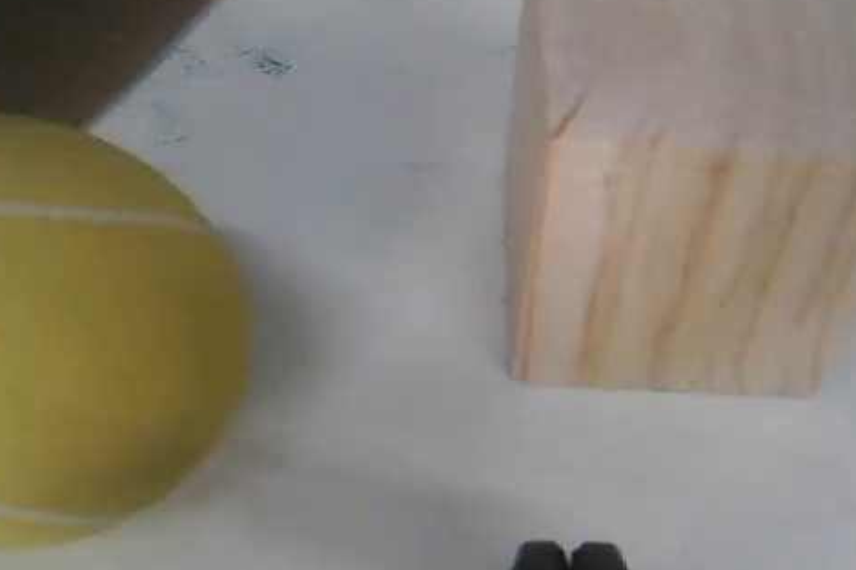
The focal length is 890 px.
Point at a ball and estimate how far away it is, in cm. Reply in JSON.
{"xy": [112, 292], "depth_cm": 12.1}
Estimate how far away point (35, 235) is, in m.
0.115
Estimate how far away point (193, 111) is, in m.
0.216
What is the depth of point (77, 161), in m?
0.124
